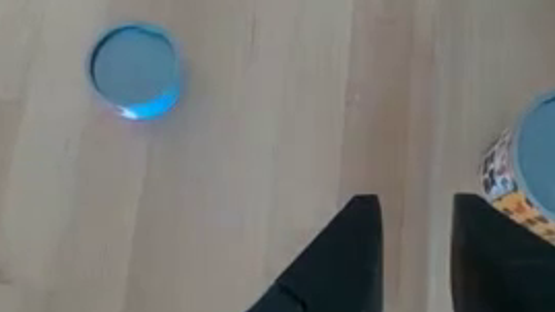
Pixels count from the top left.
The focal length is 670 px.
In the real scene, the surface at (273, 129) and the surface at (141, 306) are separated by 6 in, point to point.
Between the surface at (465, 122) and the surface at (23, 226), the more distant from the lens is the surface at (23, 226).
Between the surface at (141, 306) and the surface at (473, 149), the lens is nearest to the surface at (473, 149).
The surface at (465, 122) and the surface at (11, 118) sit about 13 in from each other.
